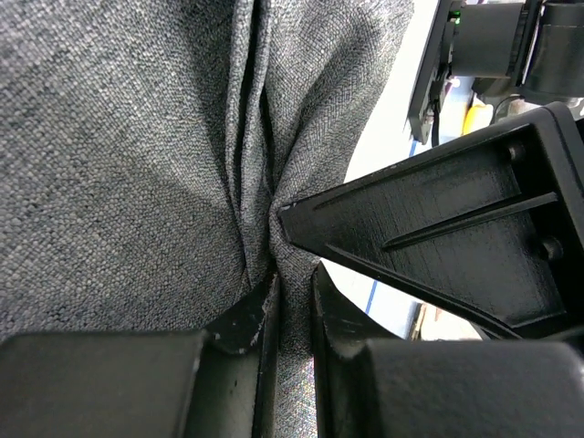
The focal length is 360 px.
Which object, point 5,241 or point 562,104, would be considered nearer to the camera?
point 5,241

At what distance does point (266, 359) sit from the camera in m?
0.08

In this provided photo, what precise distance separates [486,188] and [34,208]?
0.12 meters

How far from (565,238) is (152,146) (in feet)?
0.37

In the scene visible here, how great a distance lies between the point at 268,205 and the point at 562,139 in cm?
9.1

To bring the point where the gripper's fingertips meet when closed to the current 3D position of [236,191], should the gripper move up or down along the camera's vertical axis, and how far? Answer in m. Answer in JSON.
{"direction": "up", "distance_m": 0.028}

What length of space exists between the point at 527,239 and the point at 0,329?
0.427ft

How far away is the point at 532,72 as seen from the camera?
0.973 feet

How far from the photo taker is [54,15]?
0.06 meters

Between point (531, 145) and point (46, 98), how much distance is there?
117 millimetres

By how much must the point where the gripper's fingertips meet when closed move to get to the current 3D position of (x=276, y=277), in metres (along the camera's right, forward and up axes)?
(-0.005, -0.027, -0.001)

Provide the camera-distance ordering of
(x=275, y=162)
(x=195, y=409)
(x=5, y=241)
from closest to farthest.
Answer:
(x=195, y=409)
(x=5, y=241)
(x=275, y=162)

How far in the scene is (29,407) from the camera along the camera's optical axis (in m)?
0.03

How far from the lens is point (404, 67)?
0.27 metres

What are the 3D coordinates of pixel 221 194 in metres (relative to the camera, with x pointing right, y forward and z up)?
(-0.025, 0.116, 0.008)

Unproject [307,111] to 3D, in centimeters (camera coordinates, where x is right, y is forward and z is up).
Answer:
(0.4, 12.6, 3.8)

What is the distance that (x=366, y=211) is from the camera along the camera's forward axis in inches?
4.40

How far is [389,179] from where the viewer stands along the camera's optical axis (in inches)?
4.34

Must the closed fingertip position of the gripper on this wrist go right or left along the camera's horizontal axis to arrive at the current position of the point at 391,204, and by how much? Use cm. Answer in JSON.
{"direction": "right", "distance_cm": 3.1}

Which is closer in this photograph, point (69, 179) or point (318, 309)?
point (69, 179)

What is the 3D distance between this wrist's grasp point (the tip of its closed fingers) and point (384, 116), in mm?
156

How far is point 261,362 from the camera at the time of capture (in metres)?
0.07

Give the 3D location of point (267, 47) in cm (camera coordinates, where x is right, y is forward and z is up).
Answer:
(-0.8, 10.2, 5.0)

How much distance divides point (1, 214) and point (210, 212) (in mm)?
57

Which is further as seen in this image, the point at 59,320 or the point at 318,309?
the point at 318,309

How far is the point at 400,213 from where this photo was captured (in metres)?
0.11

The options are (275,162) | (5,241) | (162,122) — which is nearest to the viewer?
(5,241)
